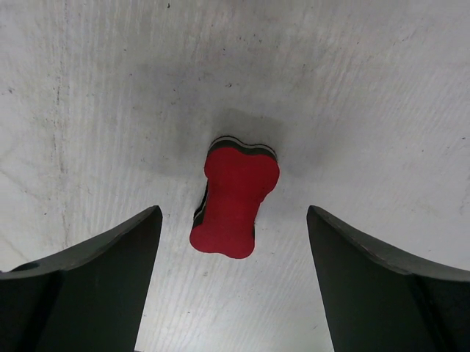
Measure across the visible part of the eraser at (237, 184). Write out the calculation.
Actual size ≈ 6.8 cm
Opposite edges: (221, 253), (248, 144)
Size in the image = √((248 - 221)² + (253 - 144)²) = 112 px
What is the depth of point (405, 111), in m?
0.150
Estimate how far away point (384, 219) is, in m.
0.184
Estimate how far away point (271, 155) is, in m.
0.151
